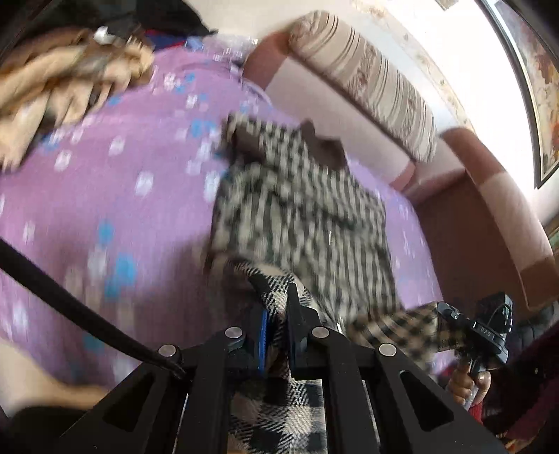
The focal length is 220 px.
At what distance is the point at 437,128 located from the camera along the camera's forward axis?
85.6 centimetres

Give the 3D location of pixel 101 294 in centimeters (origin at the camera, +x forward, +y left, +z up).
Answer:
(14.4, 16.6, -6.1)

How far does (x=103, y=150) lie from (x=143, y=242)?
0.159m

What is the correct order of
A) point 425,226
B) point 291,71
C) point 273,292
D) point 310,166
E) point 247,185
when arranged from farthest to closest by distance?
point 425,226 > point 291,71 > point 310,166 > point 247,185 > point 273,292

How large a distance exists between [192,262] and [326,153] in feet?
1.475

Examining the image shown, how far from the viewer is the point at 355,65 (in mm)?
531

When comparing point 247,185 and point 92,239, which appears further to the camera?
point 247,185

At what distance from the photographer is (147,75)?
31.5 cm

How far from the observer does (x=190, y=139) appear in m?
0.320

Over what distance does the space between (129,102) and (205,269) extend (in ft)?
1.109

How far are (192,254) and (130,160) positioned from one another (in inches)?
6.38

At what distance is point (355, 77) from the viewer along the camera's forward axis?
54.6 centimetres

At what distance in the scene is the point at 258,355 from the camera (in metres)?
0.069

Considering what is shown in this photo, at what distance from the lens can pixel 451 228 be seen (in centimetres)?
74.7

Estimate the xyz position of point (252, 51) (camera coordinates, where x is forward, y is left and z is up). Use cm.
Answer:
(53.4, 8.7, 58.0)

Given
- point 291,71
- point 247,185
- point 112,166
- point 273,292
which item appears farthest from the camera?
point 291,71

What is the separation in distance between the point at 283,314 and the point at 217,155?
304 mm

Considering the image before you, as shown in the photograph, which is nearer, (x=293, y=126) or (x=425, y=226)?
(x=293, y=126)

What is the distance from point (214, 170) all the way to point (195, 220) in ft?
0.333

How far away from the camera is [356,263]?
1.267 ft

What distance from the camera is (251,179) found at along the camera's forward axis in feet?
1.099

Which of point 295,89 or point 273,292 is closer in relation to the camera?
point 273,292

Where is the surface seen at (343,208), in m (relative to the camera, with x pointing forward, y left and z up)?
(0.420, -0.127, 0.037)
